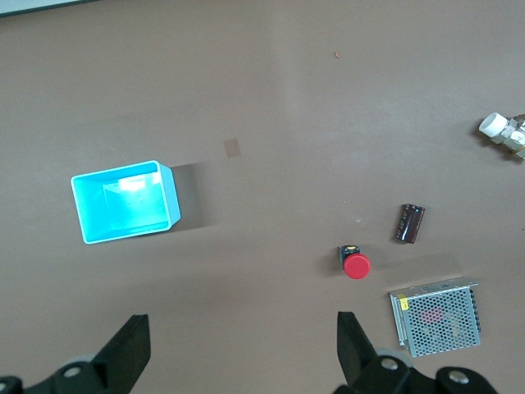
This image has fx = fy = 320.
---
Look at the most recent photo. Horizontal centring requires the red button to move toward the left.
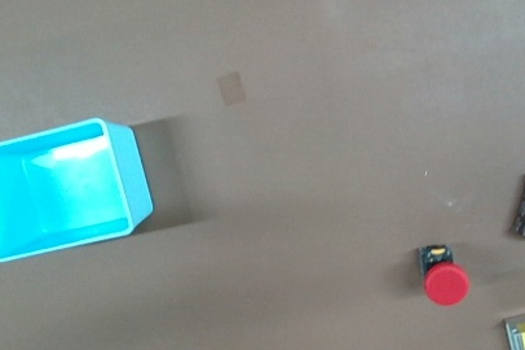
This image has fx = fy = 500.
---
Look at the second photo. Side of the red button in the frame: right.
